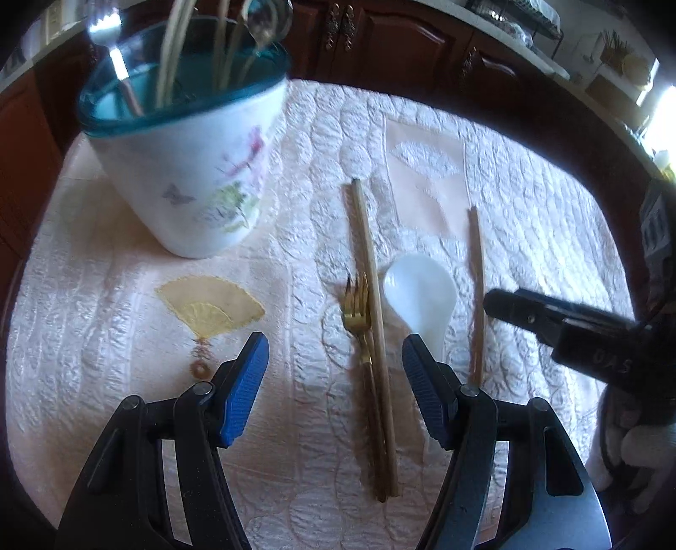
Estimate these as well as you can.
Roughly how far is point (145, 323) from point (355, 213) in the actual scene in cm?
17.3
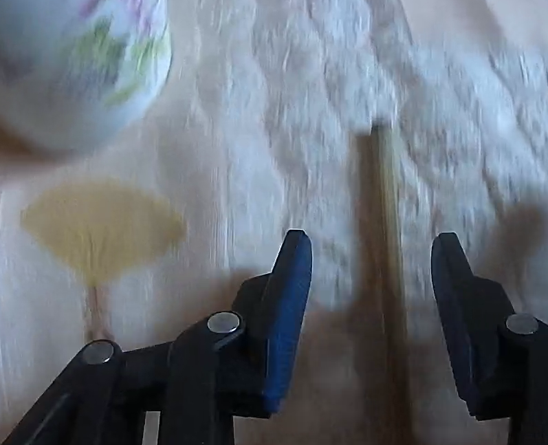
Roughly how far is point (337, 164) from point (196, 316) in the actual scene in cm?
7.6
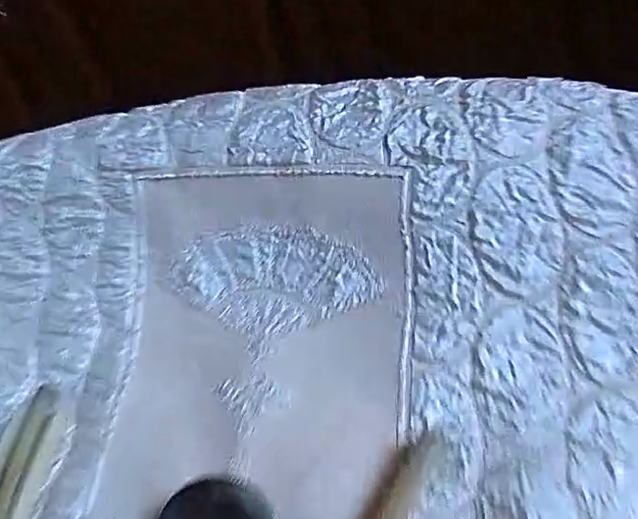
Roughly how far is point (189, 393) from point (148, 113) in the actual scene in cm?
12.0
